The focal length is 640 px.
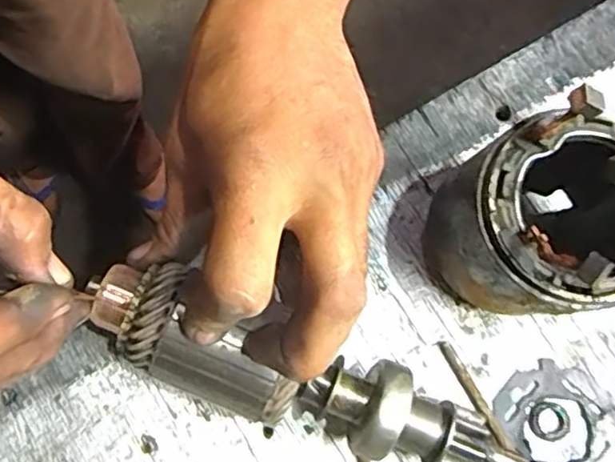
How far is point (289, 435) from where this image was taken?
0.947ft

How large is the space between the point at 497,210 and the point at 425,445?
0.101 metres

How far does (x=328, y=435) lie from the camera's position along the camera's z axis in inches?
11.43

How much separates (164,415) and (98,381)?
0.034 metres

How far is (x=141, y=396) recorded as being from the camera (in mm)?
283

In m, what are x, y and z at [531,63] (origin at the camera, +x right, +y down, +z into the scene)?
(0.112, -0.085, 0.340)

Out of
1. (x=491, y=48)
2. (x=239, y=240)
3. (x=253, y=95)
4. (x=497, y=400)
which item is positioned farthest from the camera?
(x=491, y=48)

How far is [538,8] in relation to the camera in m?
1.396

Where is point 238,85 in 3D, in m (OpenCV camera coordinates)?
(-0.025, -0.051, 0.223)

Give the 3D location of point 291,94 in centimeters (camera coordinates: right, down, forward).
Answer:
(-0.6, -4.8, 22.4)

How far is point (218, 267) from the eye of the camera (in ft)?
0.651

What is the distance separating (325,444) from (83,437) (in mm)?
109

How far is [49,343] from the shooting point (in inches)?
8.96

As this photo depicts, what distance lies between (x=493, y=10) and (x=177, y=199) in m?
1.224

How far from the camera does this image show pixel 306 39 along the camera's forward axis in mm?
240

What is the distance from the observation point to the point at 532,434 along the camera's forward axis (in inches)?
11.91

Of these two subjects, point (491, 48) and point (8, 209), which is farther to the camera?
point (491, 48)

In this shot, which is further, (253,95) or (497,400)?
(497,400)

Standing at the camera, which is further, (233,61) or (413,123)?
(413,123)

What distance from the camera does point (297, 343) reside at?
0.215 m

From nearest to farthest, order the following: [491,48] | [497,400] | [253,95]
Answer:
[253,95]
[497,400]
[491,48]

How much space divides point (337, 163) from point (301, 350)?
0.211 ft

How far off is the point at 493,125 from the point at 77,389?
0.780ft
